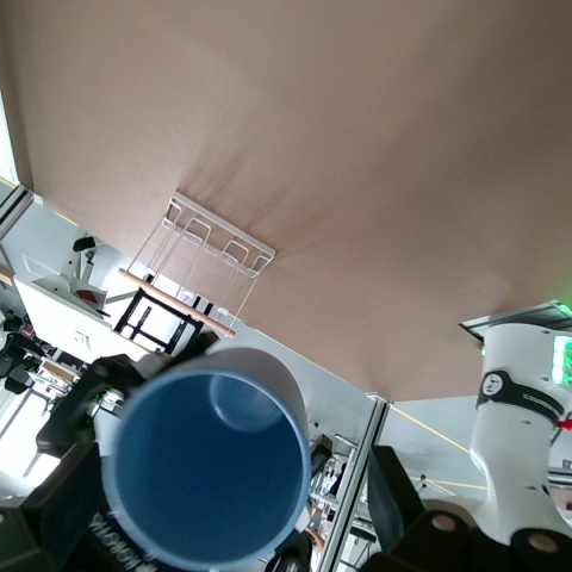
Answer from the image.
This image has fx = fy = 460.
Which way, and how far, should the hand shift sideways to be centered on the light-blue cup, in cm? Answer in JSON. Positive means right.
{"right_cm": -2.0}
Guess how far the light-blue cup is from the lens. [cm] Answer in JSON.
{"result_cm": 23.4}
